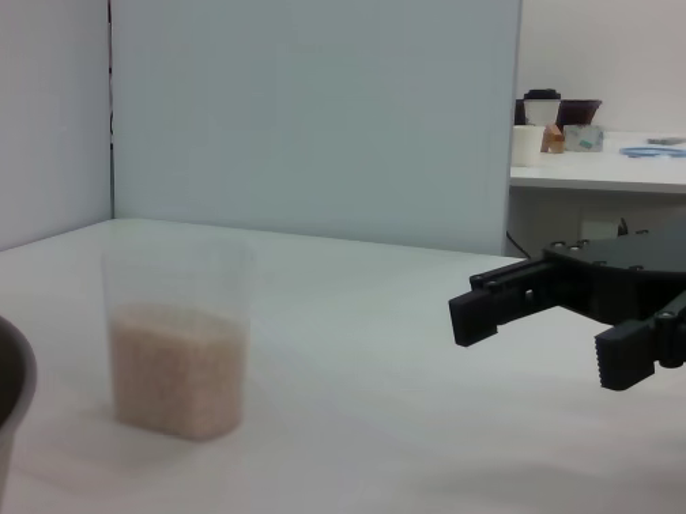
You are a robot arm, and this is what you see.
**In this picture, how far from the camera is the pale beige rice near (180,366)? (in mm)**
356 mm

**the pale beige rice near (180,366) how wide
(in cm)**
5.9 cm

